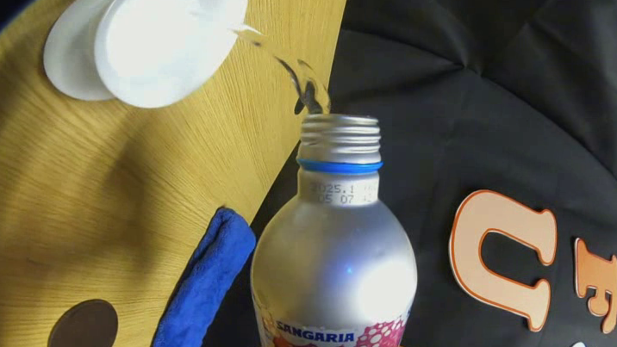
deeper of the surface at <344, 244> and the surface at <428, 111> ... the surface at <428, 111>
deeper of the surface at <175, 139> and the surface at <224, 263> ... the surface at <224, 263>
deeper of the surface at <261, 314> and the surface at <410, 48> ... the surface at <410, 48>
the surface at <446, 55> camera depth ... 504 mm
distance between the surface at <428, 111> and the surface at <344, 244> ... 510 mm
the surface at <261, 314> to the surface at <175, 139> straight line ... 169 mm
